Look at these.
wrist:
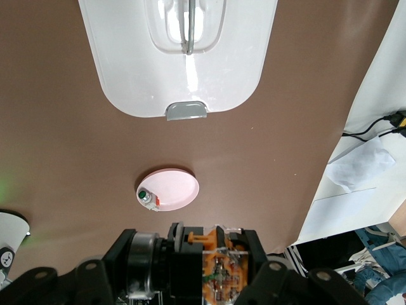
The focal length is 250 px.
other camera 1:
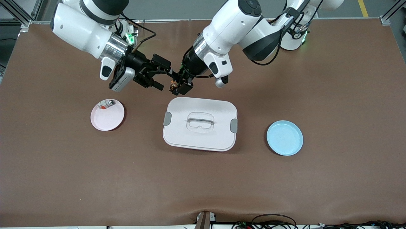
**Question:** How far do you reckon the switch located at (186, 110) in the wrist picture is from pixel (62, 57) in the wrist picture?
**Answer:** Looks like 25 cm.

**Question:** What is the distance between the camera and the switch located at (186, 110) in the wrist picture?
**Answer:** Close to 38 cm.

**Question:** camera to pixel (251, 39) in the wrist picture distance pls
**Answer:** Roughly 34 cm.

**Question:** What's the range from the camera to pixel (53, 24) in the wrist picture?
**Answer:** 39 cm.

